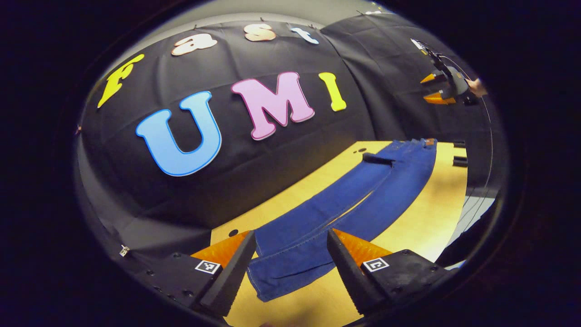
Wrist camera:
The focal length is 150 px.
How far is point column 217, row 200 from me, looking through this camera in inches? 21.6 inches
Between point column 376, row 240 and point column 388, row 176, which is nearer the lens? Point column 376, row 240
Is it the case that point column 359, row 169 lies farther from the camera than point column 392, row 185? Yes
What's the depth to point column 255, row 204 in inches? 25.3 inches
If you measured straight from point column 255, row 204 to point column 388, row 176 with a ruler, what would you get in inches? 23.2 inches
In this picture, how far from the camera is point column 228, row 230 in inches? 21.8 inches
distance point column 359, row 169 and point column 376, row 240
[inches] 16.0 inches
